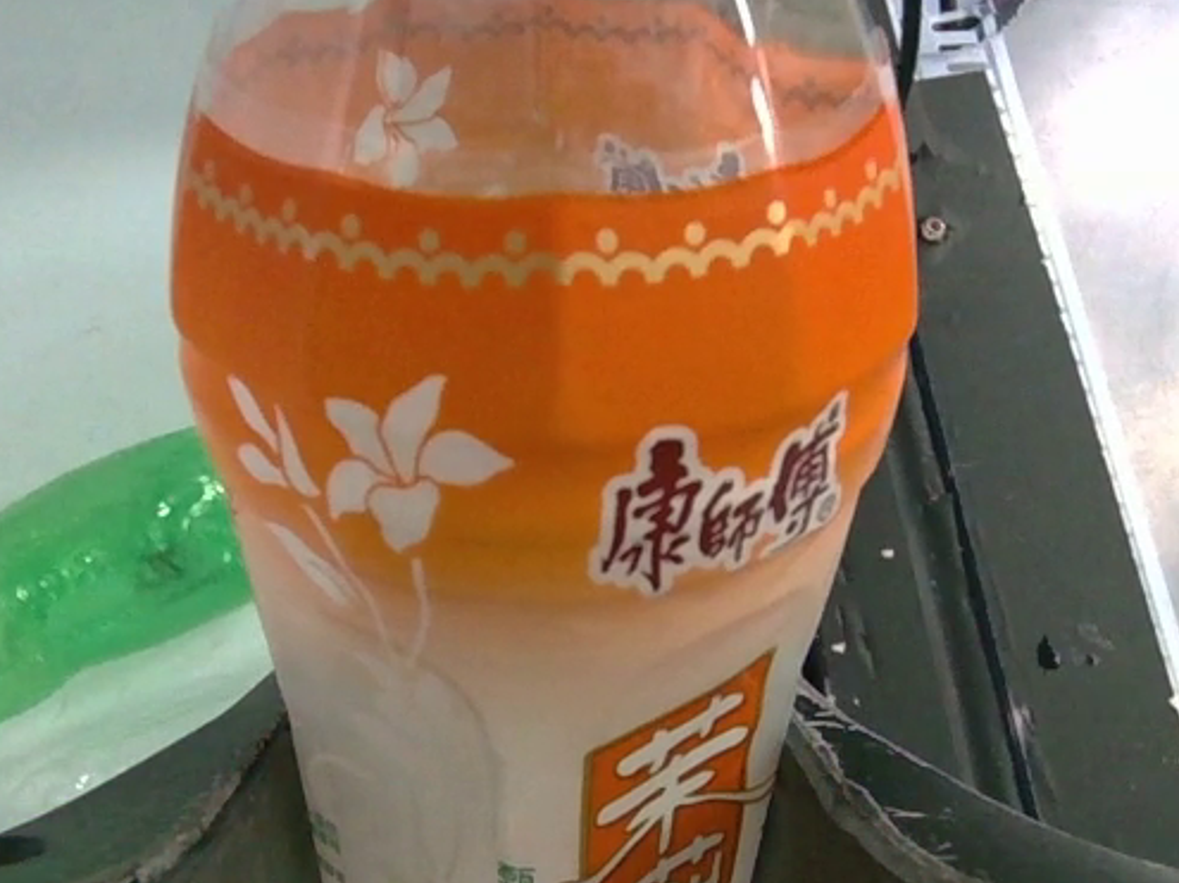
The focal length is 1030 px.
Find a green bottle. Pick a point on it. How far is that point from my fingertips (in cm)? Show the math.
Where the fingertips would meet: at (545, 657), depth ≈ 14.9 cm
Green bottle: at (25, 593), depth ≈ 28.8 cm
Forward = object depth - fingertip depth = 28.8 - 14.9 = 13.9 cm
Right of the fingertips ≈ -14.9 cm
Down from the fingertips ≈ -0.1 cm
Total distance = sqrt(forward^2 + right^2 + down^2) = sqrt(13.9^2 + (-14.9)^2 + (-0.1)^2) = 20.4 cm
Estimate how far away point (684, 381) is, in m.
0.066
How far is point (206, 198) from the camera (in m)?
0.070
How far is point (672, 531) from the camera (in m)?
0.071
